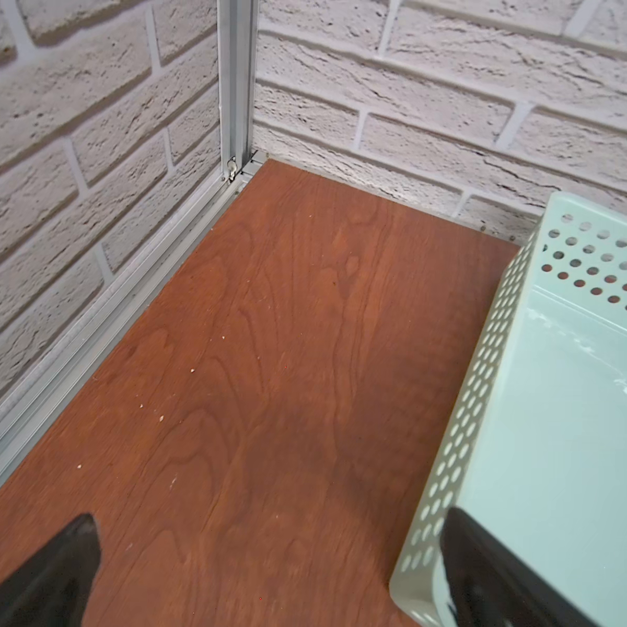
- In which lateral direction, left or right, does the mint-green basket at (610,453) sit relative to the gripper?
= right
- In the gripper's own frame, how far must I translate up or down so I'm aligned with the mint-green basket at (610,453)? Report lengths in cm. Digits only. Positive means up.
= -11.2
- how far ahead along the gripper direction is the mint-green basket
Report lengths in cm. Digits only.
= 12.8
